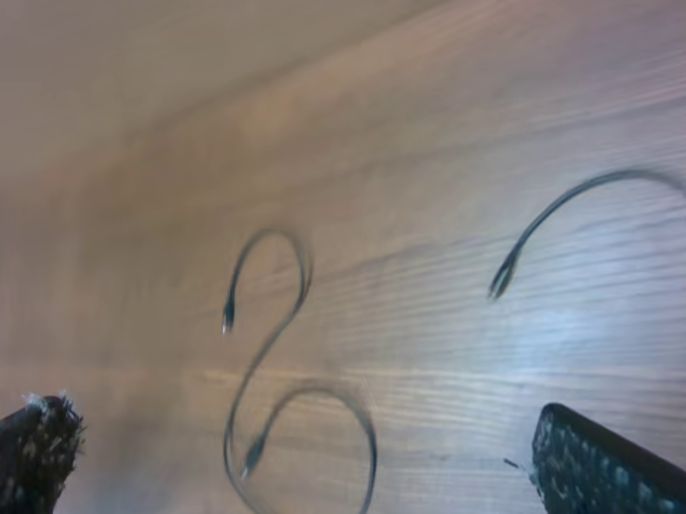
Question: Which is further into the scene, the spot at 322,469 or the spot at 532,369?
Answer: The spot at 322,469.

Question: Which is further into the scene, the spot at 159,419 or the spot at 390,404?
Answer: The spot at 159,419.

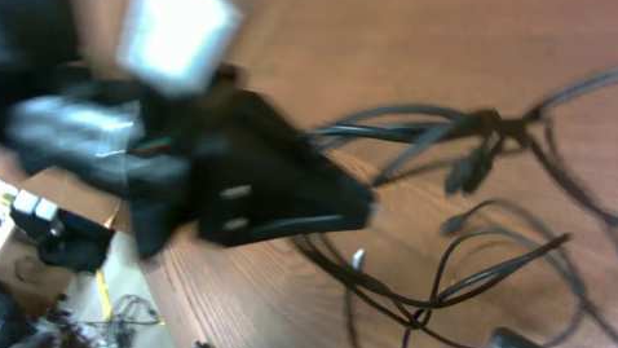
Question: Which is further into the scene, the spot at 336,312 or the spot at 285,58?
Answer: The spot at 285,58.

Question: Which is further into the scene, the spot at 78,298 or the spot at 220,120?
Answer: The spot at 78,298.

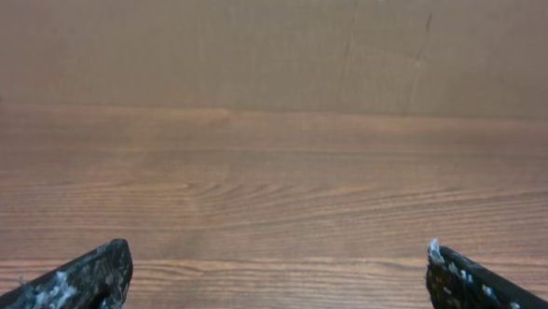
Question: Which is further into the scene, the spot at 4,161 or the spot at 487,29?
Answer: The spot at 487,29.

Question: Which is further into the scene, the spot at 136,218 or the spot at 152,159?
Answer: The spot at 152,159.

